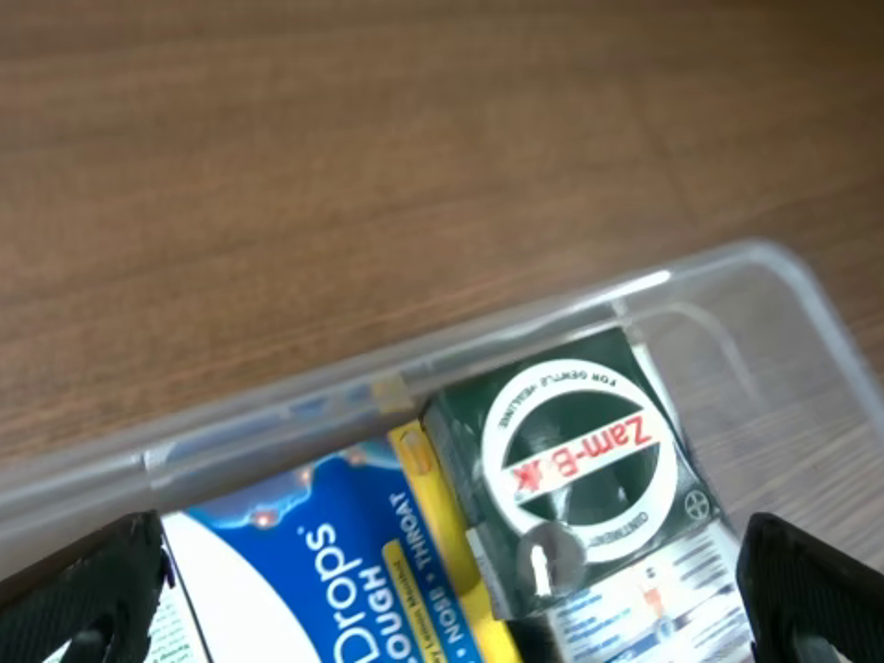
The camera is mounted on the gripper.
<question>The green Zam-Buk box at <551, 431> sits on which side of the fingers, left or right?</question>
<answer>Right, as far as I can tell.</answer>
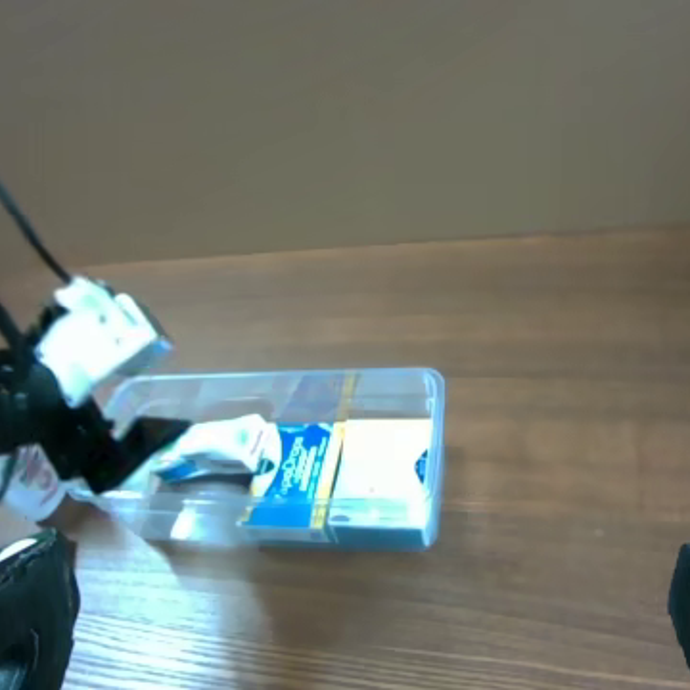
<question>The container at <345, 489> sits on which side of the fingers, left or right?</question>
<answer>Left, as far as I can tell.</answer>
